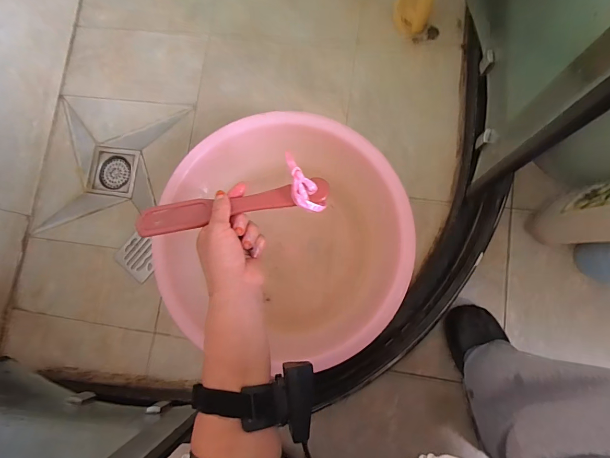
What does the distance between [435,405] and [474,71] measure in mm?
568

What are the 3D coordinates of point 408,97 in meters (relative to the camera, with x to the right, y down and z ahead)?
(0.191, -0.243, 0.665)

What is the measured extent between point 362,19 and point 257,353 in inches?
25.39

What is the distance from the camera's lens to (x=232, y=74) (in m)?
0.694

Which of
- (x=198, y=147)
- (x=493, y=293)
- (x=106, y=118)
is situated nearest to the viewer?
(x=198, y=147)

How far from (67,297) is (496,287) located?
2.557ft

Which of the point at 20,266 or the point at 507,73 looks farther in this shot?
the point at 20,266

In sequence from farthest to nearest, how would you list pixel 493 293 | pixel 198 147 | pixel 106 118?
pixel 106 118
pixel 493 293
pixel 198 147

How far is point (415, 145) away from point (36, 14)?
2.354 ft

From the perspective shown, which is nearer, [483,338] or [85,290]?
[483,338]

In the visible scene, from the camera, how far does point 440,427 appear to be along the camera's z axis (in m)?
0.576

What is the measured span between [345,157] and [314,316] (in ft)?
0.925

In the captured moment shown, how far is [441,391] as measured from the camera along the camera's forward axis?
0.586m

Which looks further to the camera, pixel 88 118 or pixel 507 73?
pixel 88 118

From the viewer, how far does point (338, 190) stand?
624mm

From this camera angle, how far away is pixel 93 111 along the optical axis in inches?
26.70

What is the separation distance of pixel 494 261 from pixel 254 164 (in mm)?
440

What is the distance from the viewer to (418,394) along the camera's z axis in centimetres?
58.9

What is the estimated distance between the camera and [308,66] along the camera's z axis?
0.686 metres

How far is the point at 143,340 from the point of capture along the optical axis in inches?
24.27

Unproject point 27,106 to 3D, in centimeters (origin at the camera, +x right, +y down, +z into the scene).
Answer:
(-49.9, -22.0, 61.6)

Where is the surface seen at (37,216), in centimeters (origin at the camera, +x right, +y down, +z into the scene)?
(-52.2, -2.3, 66.5)

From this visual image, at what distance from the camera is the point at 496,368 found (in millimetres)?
445
